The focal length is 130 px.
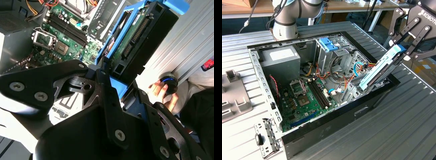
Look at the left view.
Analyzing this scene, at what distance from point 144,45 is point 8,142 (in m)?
1.528

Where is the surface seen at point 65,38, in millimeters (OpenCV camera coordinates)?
(-139, -137, 440)

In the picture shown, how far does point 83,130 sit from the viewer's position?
6.7cm

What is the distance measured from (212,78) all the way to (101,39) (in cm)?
65.2

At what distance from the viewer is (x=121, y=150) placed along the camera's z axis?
0.062 meters

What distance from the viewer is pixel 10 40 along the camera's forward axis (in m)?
0.339

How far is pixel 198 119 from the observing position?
0.716 meters

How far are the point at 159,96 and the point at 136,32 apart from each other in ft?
1.215

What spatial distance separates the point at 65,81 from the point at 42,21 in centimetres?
39.9

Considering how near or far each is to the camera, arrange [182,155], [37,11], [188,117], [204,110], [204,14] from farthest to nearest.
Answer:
1. [188,117]
2. [204,110]
3. [37,11]
4. [204,14]
5. [182,155]

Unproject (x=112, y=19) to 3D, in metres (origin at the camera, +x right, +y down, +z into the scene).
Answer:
(0.018, -0.183, 0.402)

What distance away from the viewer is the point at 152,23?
4.43 inches

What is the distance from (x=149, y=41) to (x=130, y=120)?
0.072m

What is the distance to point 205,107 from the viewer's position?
690 millimetres

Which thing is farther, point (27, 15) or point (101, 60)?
point (27, 15)

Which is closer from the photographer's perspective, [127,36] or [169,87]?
[127,36]

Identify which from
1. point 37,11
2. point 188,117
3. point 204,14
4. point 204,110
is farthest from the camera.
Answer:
point 188,117

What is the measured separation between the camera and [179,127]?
0.332ft

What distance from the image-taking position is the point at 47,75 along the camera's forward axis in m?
0.084

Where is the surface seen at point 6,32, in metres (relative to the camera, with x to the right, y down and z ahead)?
(-0.243, -0.114, 0.319)

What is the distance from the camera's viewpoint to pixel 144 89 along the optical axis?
51.7cm
